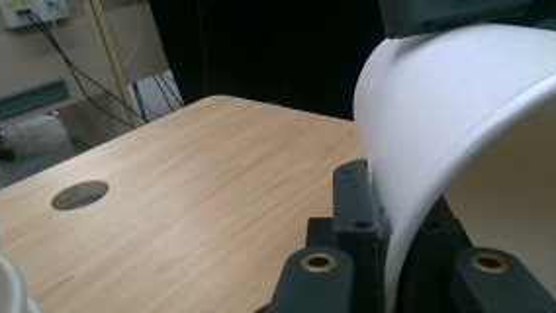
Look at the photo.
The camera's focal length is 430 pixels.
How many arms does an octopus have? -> An octopus has eight arms.
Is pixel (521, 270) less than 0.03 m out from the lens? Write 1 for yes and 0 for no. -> 0
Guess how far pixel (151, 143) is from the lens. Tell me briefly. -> Around 0.505 m.
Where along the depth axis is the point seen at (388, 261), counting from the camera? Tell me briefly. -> About 0.078 m.
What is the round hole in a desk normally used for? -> It is normally used to pass cables through the desk.
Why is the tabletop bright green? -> It isn't green; it's light wood-coloured.
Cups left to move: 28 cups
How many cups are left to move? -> There are 28 cups left to move.
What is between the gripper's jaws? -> The wall of a white, curved container
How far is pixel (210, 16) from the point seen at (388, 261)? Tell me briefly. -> Roughly 1.376 m.
